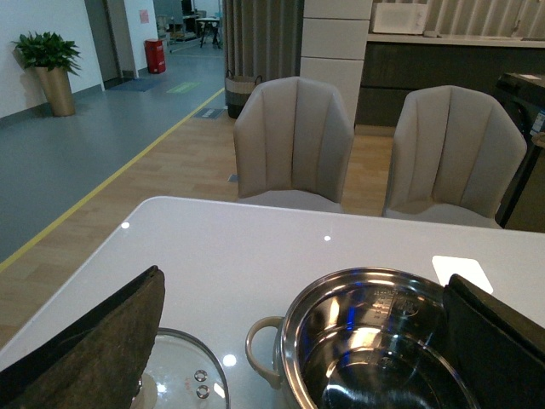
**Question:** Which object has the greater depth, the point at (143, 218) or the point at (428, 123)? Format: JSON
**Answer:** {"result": "point at (428, 123)"}

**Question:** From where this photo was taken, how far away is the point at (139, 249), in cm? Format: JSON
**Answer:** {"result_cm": 68.6}

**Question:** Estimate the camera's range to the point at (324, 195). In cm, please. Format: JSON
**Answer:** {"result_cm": 141.2}

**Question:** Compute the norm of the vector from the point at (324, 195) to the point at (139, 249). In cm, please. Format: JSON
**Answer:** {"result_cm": 88.5}

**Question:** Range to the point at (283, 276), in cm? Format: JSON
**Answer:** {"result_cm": 62.5}

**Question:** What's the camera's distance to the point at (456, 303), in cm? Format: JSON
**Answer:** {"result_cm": 9.4}

